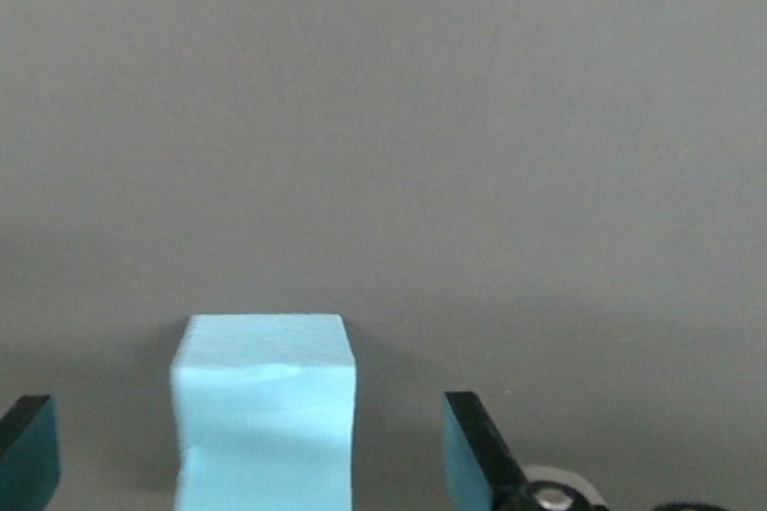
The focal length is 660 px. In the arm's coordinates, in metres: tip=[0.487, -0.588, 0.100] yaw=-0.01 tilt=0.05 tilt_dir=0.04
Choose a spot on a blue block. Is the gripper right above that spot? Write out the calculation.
Blue block: at (263, 426)
Spot straight below the gripper: (255, 353)
Gap right in the picture ≈ 0.002 m
Gap up in the picture ≈ -0.023 m
Picture right, in the arm's axes = (cos(yaw), sin(yaw)) = (cos(-0.01), sin(-0.01)) = (1.000, -0.010)
Picture up, in the arm's axes = (-sin(yaw), cos(yaw)) = (0.010, 1.000)
Move = gap right × picture right + gap up × picture up = 0.002 × (1.000, -0.010) + (-0.023) × (0.010, 1.000) = (0.002, -0.023) m
Target = tip + move = (0.487, -0.588) + (0.002, -0.023) = (0.489, -0.611) m
Length of the move = √(0.002² + (-0.023)²) = 0.023 m
Lined up (within 0.02 m)? 0.023 ≥ 0.02, so no
